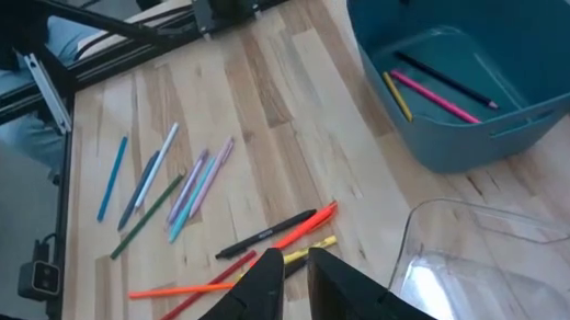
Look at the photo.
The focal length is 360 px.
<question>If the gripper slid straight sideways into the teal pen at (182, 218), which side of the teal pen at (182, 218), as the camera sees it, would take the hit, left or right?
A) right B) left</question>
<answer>A)</answer>
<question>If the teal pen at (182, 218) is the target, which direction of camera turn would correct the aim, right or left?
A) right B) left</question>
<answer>B)</answer>
